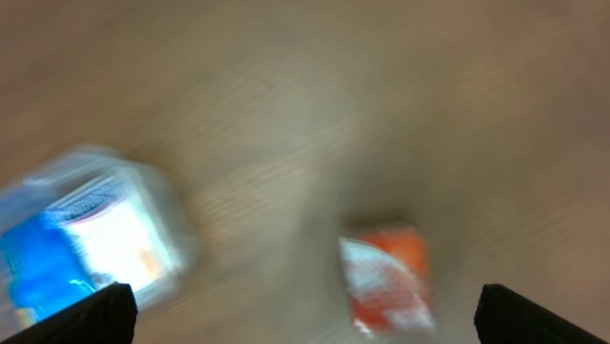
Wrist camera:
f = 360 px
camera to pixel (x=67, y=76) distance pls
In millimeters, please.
377 millimeters
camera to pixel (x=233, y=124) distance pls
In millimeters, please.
365 millimeters
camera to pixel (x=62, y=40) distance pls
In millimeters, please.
378 millimeters
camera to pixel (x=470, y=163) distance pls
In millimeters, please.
350 millimeters
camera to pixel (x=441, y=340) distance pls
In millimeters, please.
353 millimeters
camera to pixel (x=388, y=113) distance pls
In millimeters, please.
355 millimeters
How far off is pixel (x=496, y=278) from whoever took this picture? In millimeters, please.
349 millimeters
